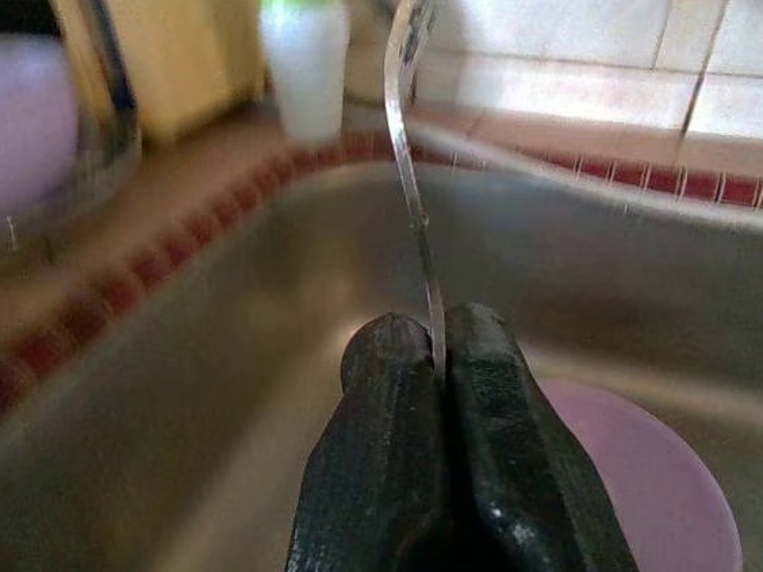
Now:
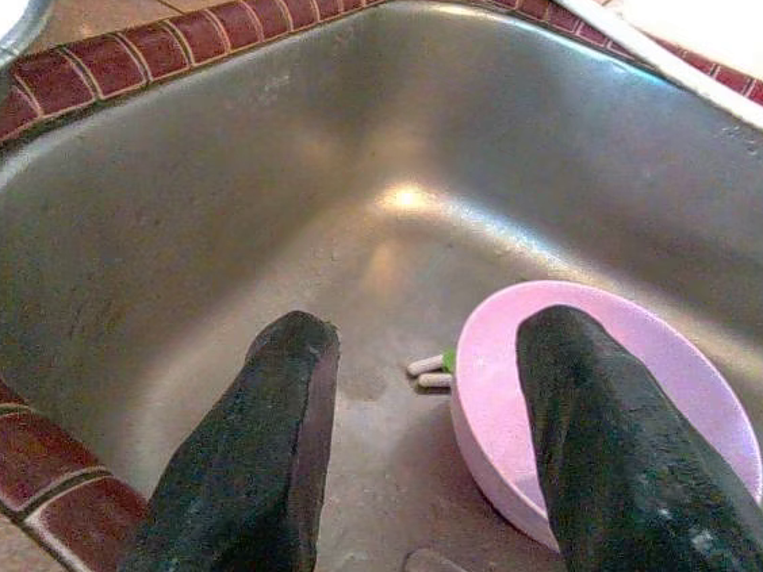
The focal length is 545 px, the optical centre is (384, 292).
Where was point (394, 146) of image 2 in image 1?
[330, 297]
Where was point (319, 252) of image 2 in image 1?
[288, 414]
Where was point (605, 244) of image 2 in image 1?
[548, 327]
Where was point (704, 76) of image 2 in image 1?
[572, 171]
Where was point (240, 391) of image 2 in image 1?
on the gripper
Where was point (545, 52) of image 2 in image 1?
[434, 184]
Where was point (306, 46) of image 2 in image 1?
[218, 254]
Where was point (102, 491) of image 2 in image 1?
on the gripper
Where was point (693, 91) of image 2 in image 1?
[567, 186]
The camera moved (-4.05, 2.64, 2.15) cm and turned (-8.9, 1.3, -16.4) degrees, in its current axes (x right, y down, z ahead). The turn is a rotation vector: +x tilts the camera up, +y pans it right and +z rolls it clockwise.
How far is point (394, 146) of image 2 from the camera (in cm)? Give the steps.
Same point in image 1: (330, 297)
Lens distortion: small
Corrected for the turn = (330, 297) rotated by (8.9, -1.3, 16.4) degrees = (330, 195)
Shift in x = 330 − 394 = -64 px
Pixels from centre = 330 − 384 = -54 px
Depth = (focal length × move right − pixels from centre × move ahead) / shift = (545 × (-4.05) − (-54) × 2.15) / (-64) = (-2207.25 − (-116.1)) / (-64) = -2091.15 / (-64) = 32.7 cm
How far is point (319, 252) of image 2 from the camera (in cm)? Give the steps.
Same point in image 1: (288, 414)
Lens distortion: small
Corrected for the turn = (288, 414) rotated by (8.9, -1.3, 16.4) degrees = (259, 296)
Shift in x = 259 − 319 = -60 px
Pixels from centre = 259 − 384 = -125 px
Depth = (focal length × move right − pixels from centre × move ahead) / shift = (545 × (-4.05) − (-125) × 2.15) / (-60) = (-2207.25 − (-268.75)) / (-60) = -1938.5 / (-60) = 32.3 cm
